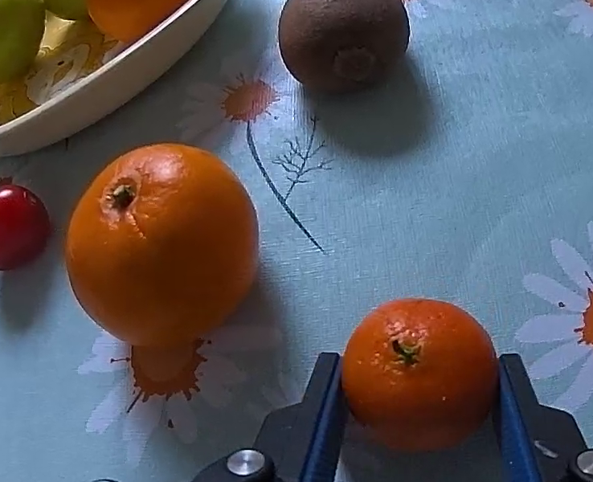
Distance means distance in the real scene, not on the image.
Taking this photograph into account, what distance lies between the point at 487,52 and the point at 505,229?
0.281ft

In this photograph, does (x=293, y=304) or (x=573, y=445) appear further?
(x=293, y=304)

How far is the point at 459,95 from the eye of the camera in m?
0.171

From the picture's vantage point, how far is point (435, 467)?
11.2cm

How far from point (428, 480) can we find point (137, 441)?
8.5 cm

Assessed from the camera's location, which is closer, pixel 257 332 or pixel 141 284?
pixel 141 284

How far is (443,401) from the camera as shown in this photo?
0.096m

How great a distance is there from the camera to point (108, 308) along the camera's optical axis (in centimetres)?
12.0

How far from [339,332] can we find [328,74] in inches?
3.47

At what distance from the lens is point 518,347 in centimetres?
12.2

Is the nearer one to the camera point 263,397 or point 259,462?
point 259,462

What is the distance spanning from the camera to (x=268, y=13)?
22.5 cm

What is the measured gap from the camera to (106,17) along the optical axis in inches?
7.78

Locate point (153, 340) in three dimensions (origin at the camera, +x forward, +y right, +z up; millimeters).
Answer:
(126, -39, -26)

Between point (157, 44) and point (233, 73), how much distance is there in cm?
3.9

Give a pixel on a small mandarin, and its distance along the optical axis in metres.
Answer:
(419, 373), 0.097 metres

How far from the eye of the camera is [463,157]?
0.515 ft

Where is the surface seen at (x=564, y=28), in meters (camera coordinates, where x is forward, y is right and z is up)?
(0.181, 0.114, 0.097)
